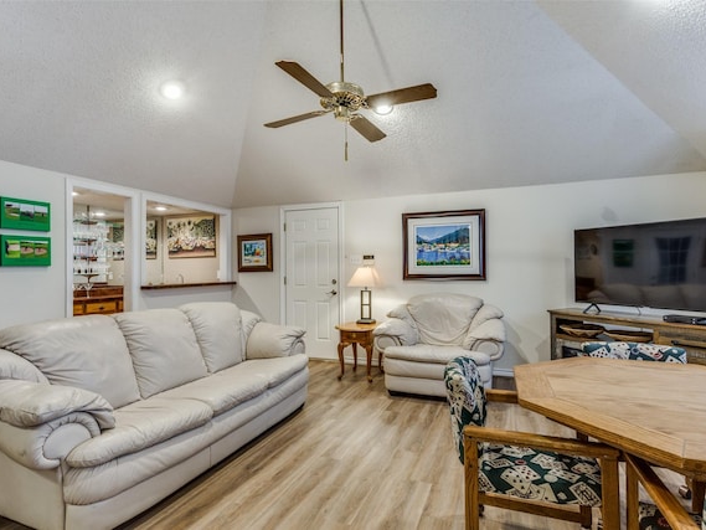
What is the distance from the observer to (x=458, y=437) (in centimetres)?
159

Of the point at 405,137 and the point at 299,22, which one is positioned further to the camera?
the point at 405,137

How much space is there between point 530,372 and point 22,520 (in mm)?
2521

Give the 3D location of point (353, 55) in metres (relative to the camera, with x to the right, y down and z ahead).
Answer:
(0.00, -1.80, 3.23)

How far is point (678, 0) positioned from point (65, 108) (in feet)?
13.6

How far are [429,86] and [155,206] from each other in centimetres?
449

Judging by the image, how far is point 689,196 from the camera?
3.69 m

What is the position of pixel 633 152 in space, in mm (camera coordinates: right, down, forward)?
(2667, -1074, 3597)

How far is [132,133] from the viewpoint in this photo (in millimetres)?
3483

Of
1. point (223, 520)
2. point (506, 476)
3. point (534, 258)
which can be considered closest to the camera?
point (506, 476)

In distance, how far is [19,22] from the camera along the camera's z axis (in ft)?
7.76

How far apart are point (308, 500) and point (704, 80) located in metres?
3.61

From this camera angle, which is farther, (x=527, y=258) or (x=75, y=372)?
(x=527, y=258)

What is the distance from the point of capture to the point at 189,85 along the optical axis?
3.32 meters

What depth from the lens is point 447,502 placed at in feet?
6.60

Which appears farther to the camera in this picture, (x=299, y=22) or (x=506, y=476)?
(x=299, y=22)

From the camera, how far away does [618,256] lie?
3517 millimetres

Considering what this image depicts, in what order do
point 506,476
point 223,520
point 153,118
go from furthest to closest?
point 153,118 → point 223,520 → point 506,476

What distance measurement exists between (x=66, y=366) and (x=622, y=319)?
4092 mm

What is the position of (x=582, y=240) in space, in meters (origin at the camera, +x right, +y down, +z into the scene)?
(2.32, -0.25, 3.83)

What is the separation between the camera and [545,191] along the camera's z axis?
13.7 ft

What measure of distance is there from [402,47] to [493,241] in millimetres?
2321

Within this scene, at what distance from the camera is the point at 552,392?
154 centimetres
